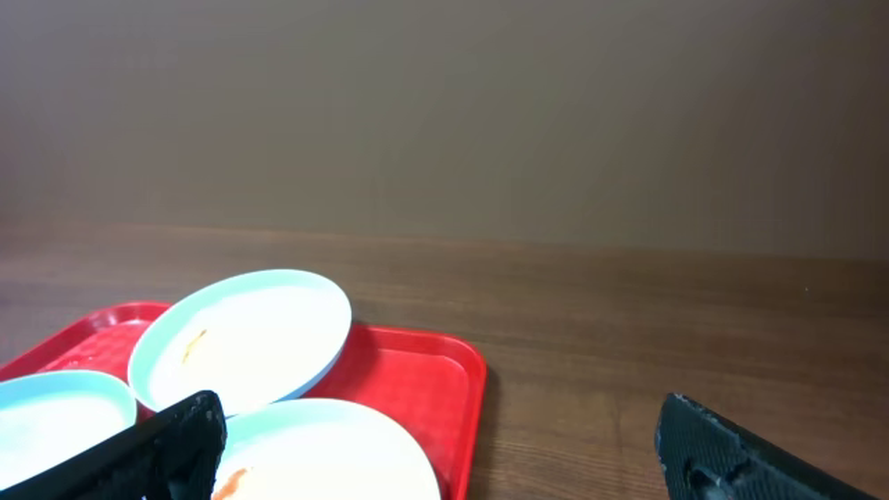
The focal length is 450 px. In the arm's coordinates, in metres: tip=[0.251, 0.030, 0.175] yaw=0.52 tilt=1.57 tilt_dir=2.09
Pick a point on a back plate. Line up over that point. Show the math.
Back plate: at (245, 340)
Where the gripper would land: below the image
Gap right in the image ≈ -0.189 m
Gap up in the image ≈ 0.272 m
Image right, in the arm's axes = (cos(yaw), sin(yaw)) = (cos(0.52), sin(0.52)) = (0.868, 0.497)
Image up, in the arm's axes = (-sin(yaw), cos(yaw)) = (-0.497, 0.868)
Move = gap right * image right + gap up * image up = -0.189 * (0.868, 0.497) + 0.272 * (-0.497, 0.868) = (-0.299, 0.142) m
Goal = tip + move = (0.251, 0.030) + (-0.299, 0.142) = (-0.048, 0.172) m
Length of the move = sqrt((-0.299)^2 + 0.142^2) = 0.331 m
Lined up already (within 0.02 m)? 0.331 >= 0.02, so no
